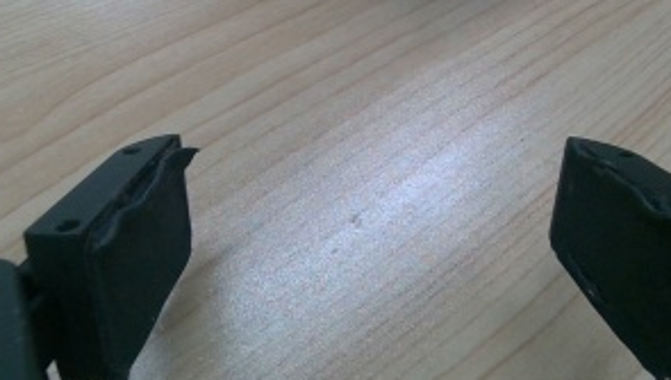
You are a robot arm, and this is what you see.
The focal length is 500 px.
Query: For the spot at column 506, row 347 and the spot at column 212, row 1, whose distance to the camera is larger?
(a) the spot at column 506, row 347
(b) the spot at column 212, row 1
Result: (b)
Query: i need the depth for the spot at column 167, row 235
(a) 0.053 m
(b) 0.090 m
Result: (b)
Query: Need depth of the spot at column 401, row 42 from the camera.
(a) 0.151 m
(b) 0.073 m
Result: (a)
Query: How far does the spot at column 301, row 60 lie from the point of view of this shot?
(a) 0.286 m
(b) 0.145 m
(c) 0.561 m
(d) 1.103 m
Result: (b)
Query: How far is the spot at column 103, row 294 from me, looking through this camera?
(a) 0.068 m
(b) 0.099 m
Result: (a)
Query: camera to the spot at column 219, row 7 distance pls
(a) 0.030 m
(b) 0.154 m
(c) 0.052 m
(d) 0.089 m
Result: (b)
